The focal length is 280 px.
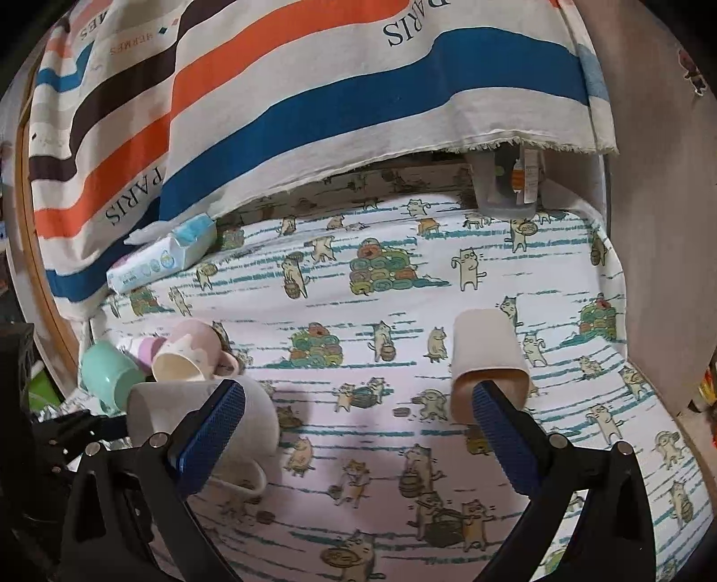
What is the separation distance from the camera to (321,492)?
0.598 feet

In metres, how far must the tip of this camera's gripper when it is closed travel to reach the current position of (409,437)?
0.132

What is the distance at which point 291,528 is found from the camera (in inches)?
5.93

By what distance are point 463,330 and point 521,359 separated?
7.3 cm

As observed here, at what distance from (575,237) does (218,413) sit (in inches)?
14.90

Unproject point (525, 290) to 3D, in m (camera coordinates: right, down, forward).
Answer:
(0.201, -0.014, 0.288)

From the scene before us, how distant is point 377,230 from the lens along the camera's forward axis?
0.950ft

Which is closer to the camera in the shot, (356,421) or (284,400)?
(356,421)

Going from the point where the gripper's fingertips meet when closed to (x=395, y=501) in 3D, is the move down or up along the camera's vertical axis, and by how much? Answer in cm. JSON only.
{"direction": "down", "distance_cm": 11.3}

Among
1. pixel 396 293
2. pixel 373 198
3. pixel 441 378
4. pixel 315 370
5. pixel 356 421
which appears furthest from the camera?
pixel 373 198

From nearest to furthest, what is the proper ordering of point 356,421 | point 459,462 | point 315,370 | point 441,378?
point 459,462 < point 356,421 < point 441,378 < point 315,370

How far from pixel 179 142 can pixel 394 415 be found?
0.453 m

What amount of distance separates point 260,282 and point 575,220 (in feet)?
1.307

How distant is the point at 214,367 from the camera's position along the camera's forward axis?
330 millimetres

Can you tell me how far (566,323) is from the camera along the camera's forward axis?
28.5 centimetres

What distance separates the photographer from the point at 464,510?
145 millimetres

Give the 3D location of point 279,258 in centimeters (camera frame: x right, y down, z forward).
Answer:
(-9.0, -5.0, 30.6)

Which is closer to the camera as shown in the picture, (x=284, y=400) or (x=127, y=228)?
(x=284, y=400)

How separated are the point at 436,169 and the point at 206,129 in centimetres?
35.2

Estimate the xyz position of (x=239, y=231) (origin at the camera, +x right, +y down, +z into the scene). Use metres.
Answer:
(-0.191, -0.114, 0.405)

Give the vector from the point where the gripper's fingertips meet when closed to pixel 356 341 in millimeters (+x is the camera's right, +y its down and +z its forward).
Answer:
(-4, 13, 215)

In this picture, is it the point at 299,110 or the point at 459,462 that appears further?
the point at 299,110

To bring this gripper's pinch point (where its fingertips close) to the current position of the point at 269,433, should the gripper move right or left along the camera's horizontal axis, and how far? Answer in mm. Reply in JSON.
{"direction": "left", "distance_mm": 79}

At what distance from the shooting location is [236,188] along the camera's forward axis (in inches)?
13.73

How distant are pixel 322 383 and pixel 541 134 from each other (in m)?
0.345

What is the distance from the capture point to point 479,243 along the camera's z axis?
275 mm

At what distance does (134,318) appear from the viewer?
1.240ft
